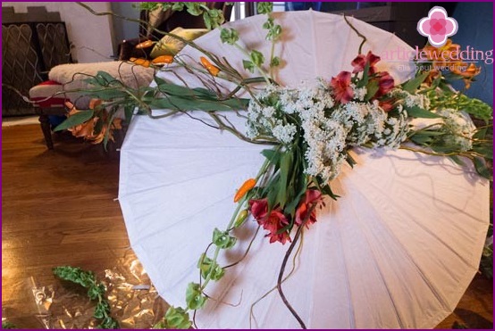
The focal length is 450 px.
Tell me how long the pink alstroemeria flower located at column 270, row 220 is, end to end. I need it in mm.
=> 106 mm
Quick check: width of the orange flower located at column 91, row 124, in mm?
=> 139 mm
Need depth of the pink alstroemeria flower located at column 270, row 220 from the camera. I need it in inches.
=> 35.1 in
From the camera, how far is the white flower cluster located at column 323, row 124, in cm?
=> 91.5 cm
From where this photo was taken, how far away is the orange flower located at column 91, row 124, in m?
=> 1.135 m
